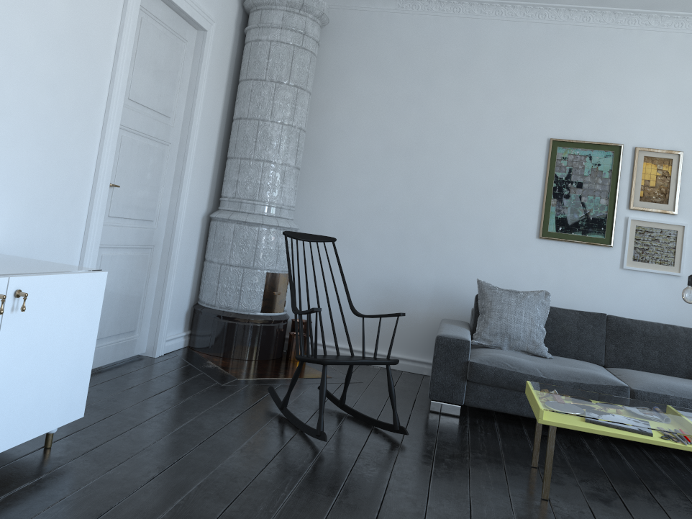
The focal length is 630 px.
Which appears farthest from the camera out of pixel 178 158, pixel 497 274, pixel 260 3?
pixel 497 274

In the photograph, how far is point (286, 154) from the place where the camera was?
493 cm

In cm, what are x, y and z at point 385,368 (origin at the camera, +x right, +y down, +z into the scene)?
(32, 88, 530)

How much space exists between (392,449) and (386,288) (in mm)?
2135

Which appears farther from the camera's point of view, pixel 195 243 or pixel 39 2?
pixel 195 243

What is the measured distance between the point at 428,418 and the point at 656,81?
3.21 meters

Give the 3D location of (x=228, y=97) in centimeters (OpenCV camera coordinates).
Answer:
(-96, -132, 508)

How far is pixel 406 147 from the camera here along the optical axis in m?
5.26

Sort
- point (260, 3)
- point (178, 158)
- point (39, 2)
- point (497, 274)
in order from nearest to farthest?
point (39, 2) < point (178, 158) < point (260, 3) < point (497, 274)

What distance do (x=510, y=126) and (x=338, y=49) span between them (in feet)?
5.31

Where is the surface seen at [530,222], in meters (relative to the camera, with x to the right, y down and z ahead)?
(1.49, -0.30, 5.09)

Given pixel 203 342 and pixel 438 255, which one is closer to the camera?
pixel 203 342

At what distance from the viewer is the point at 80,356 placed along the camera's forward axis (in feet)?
8.73

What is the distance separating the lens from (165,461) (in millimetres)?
2736

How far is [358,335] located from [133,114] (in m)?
2.57

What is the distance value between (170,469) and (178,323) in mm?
2313

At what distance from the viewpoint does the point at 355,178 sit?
17.5 ft

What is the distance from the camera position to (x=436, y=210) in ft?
17.1

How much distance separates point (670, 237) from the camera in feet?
16.1

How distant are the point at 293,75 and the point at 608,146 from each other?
2569 millimetres

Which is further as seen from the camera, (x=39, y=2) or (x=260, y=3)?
(x=260, y=3)

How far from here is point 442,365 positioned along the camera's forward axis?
409cm

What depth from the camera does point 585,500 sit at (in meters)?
2.97
